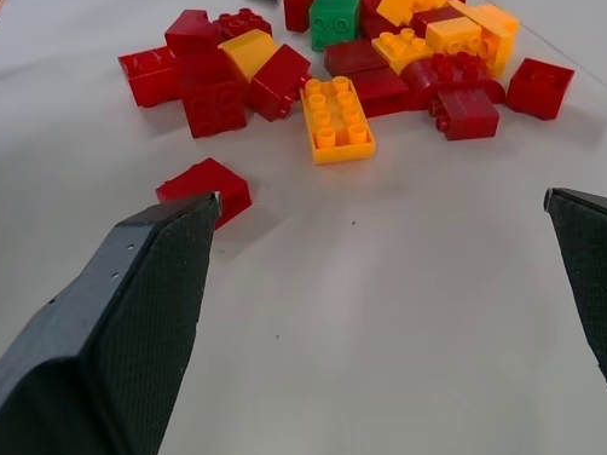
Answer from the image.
Query: Does a 0.8 inches opening suffice to grasp the long yellow-orange brick across its width?
Result: no
Query: What's the z-distance of the long yellow-orange brick from the camera in inches? Roughly is fine.
Result: 10 inches
